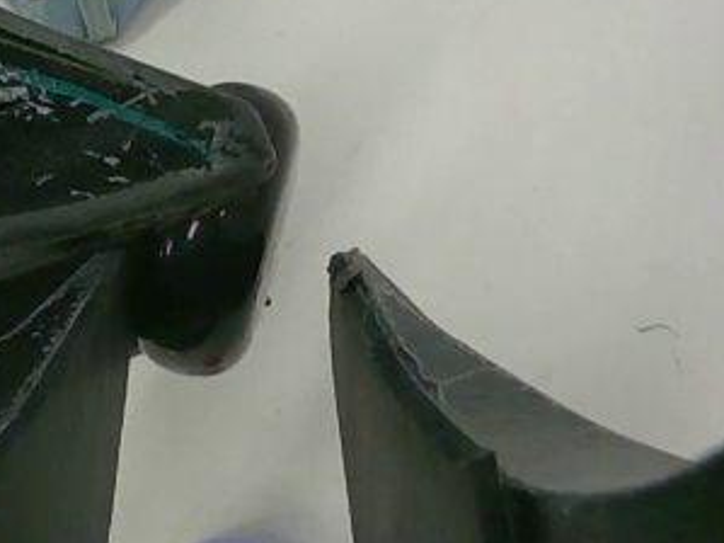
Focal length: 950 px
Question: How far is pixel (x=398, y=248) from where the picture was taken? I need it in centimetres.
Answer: 33.5

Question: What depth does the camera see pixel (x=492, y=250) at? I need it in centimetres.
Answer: 32.8

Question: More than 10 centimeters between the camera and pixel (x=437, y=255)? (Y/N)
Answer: Y

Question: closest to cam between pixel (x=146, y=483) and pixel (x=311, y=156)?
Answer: pixel (x=146, y=483)

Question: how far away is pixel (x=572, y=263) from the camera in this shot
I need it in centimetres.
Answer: 32.1

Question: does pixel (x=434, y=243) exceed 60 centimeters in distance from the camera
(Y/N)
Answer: N

